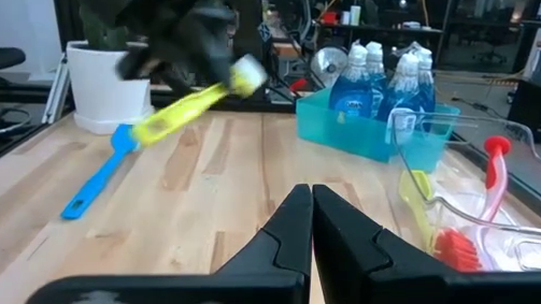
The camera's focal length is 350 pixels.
- Need depth of the spot at (72, 164) from the camera. [centimeters]
- 49.5 centimetres.
- Which sits closer to the camera, the spot at (68, 18) or the spot at (329, 244), in this frame?
- The spot at (329, 244).
- Which is nearer to the camera, would you say: the spot at (392, 80) or the spot at (102, 258)?
- The spot at (102, 258).
- How much farther into the scene does the spot at (47, 125) lie than the spot at (103, 202)? [centimeters]
- 20.8 centimetres.
